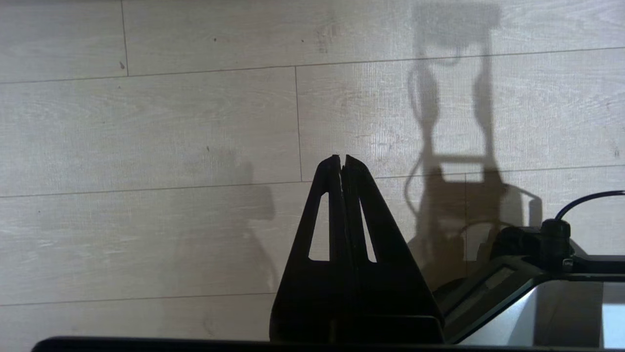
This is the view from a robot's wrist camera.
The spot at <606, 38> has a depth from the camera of 52.5 cm.
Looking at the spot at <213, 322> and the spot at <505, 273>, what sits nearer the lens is the spot at <505, 273>.
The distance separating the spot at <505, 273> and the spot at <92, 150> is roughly 65.2 cm.
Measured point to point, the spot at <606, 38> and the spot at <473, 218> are 36.5 cm apart.
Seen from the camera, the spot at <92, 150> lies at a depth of 55.1 cm.
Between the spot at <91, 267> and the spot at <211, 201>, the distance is 25.5 cm.
